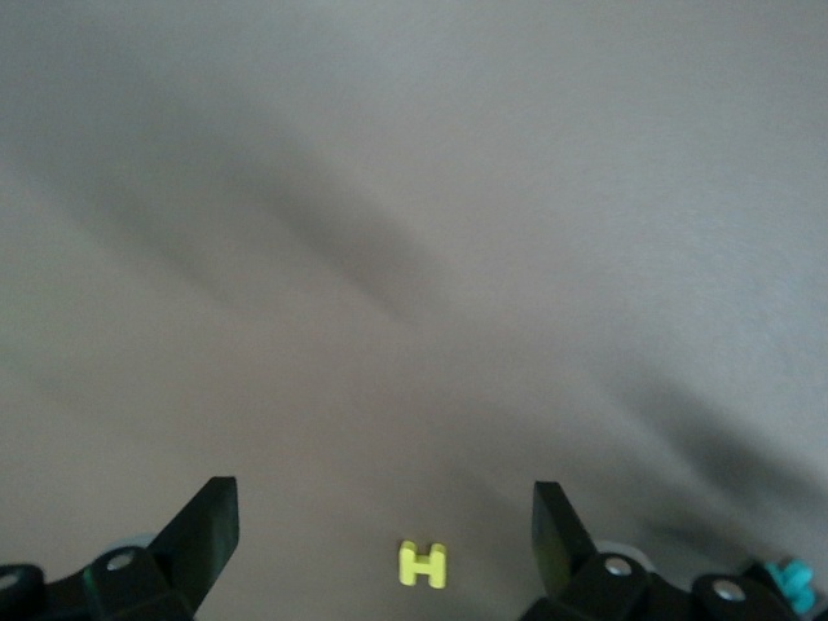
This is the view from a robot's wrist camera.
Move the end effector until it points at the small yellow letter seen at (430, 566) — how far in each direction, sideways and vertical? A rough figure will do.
Right by 2 cm / down by 12 cm
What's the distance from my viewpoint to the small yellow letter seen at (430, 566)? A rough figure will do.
34 cm
